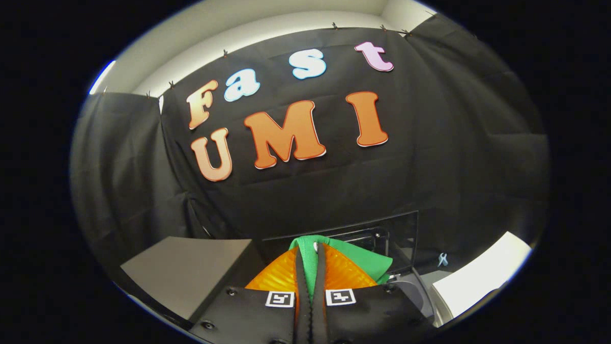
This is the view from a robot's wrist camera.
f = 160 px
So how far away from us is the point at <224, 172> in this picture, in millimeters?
895mm
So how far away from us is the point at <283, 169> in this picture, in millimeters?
863mm
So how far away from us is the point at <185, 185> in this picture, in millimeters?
920mm
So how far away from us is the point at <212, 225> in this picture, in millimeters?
989mm
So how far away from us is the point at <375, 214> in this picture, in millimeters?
829mm
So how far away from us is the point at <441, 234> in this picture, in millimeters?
748mm
